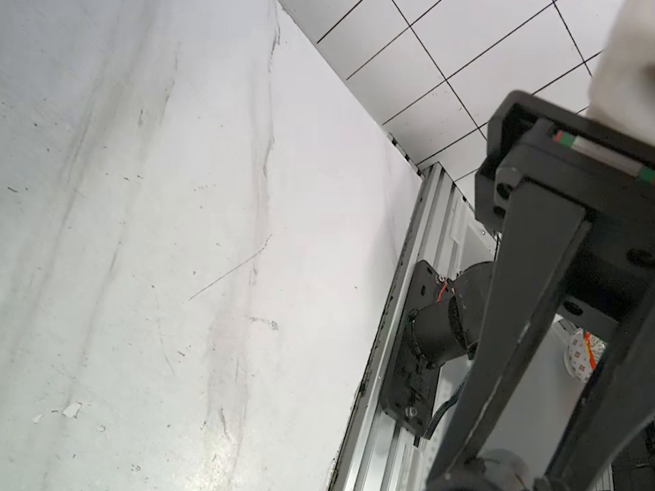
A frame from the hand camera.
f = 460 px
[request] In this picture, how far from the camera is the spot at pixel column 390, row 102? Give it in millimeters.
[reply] ~692 mm.
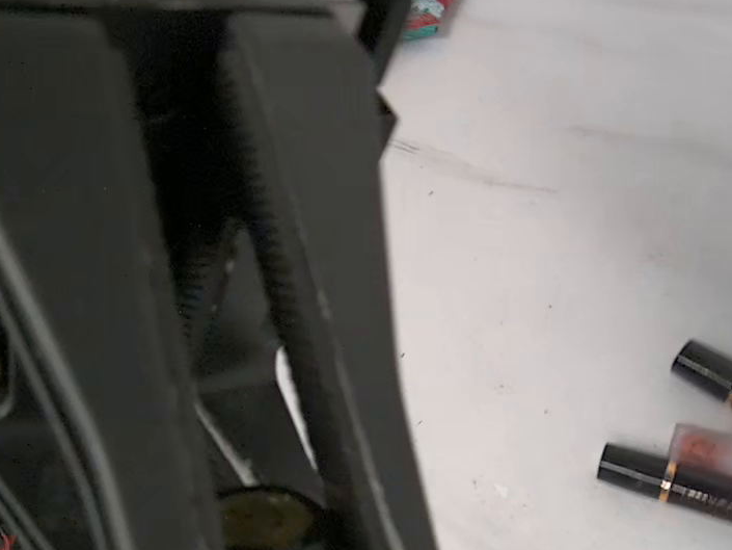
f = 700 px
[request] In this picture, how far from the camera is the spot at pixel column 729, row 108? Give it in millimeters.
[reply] ~475 mm.
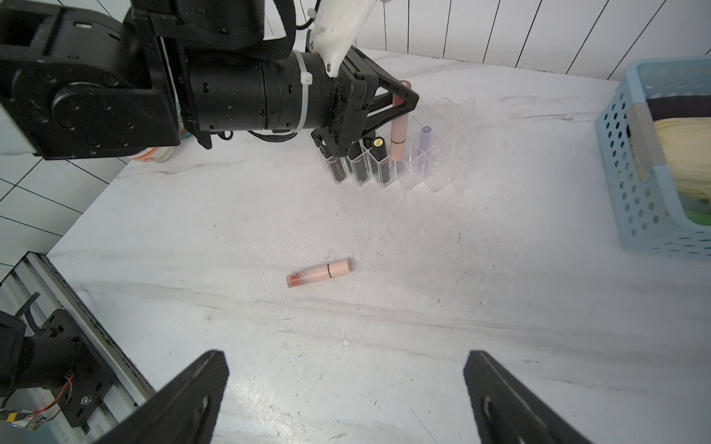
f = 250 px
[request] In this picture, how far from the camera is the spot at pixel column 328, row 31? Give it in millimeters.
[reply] ~184 mm.
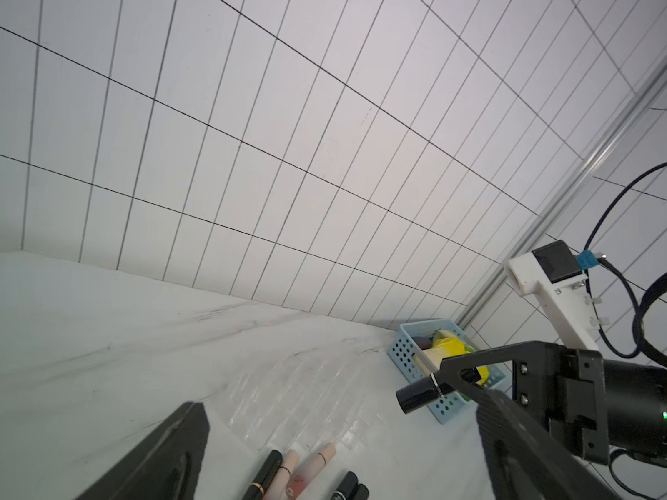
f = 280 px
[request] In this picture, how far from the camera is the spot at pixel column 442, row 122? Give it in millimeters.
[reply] ~597 mm.
